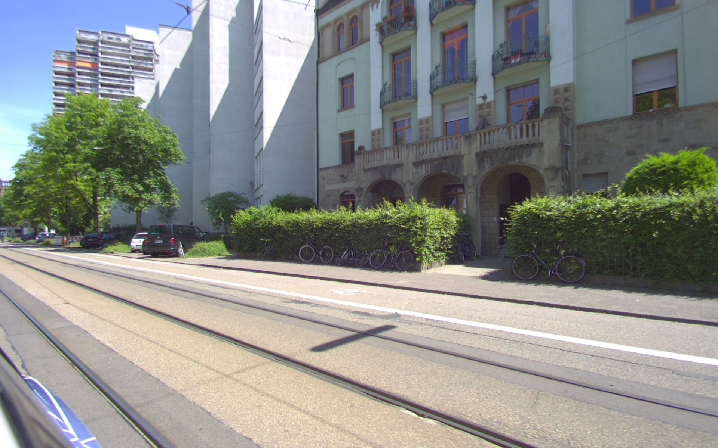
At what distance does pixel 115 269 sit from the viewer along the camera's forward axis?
14979 millimetres

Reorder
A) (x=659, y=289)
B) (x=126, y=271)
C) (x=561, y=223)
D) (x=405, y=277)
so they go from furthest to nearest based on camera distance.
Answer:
(x=126, y=271) → (x=405, y=277) → (x=561, y=223) → (x=659, y=289)

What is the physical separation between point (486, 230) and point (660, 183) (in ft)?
25.1

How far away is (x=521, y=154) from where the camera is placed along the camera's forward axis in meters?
14.0

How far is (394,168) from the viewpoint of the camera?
17946mm

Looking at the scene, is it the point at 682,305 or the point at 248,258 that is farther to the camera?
the point at 248,258

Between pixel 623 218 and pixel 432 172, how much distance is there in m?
8.72

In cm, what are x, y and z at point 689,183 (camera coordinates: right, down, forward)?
(781, -88, 868)

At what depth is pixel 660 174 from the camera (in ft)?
29.7

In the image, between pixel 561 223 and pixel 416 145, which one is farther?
pixel 416 145

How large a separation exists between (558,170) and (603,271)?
17.2ft

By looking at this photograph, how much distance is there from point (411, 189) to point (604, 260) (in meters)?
9.20

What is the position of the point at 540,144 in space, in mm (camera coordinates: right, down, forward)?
(6819, -2763, 13572)

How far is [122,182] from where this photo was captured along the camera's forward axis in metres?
28.2

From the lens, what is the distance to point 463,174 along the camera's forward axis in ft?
51.1

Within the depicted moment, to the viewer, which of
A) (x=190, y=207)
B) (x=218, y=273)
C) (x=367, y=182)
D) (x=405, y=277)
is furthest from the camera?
(x=190, y=207)

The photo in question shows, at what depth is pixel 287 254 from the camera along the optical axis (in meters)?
17.1

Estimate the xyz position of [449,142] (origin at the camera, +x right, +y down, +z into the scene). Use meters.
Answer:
(5.08, -4.15, 19.80)

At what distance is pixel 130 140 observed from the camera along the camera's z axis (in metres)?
28.1

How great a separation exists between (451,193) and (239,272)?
1037 cm

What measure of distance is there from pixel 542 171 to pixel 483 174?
2.31m

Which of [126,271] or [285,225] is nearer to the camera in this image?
[126,271]

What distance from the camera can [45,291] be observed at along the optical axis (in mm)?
9159
